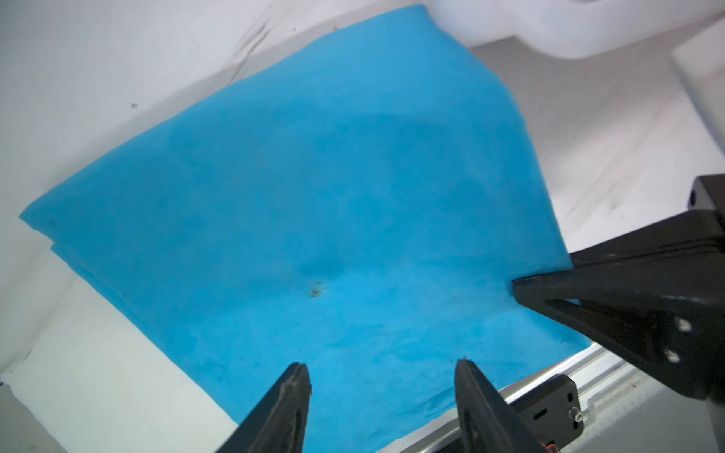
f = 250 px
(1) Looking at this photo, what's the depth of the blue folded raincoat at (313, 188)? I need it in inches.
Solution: 5.3 inches
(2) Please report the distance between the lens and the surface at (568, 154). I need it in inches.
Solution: 7.9 inches
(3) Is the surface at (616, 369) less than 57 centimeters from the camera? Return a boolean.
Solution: true
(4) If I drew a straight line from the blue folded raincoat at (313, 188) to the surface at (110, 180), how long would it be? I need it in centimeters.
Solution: 9.8 centimeters
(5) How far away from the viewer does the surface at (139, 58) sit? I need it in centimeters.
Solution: 12.8 centimeters
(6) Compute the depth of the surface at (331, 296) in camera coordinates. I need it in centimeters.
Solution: 14.8 centimeters
